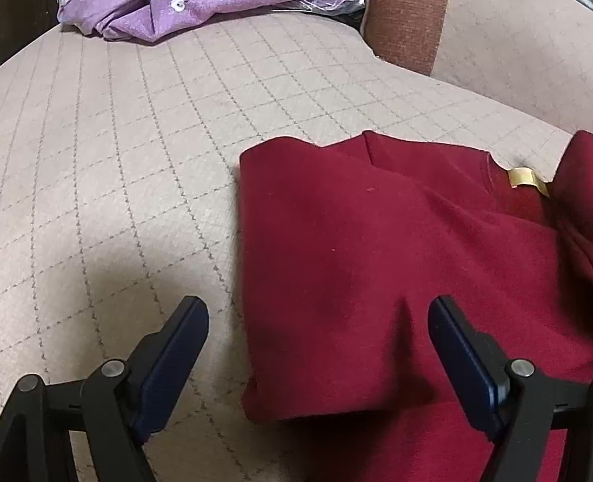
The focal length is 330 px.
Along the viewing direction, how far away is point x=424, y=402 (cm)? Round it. 11 centimetres
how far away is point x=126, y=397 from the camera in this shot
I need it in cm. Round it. 7 centimetres
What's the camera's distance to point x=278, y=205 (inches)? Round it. 6 inches
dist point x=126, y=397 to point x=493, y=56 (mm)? 511 millimetres
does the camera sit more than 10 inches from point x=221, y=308 no
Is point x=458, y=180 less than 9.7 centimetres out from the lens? no
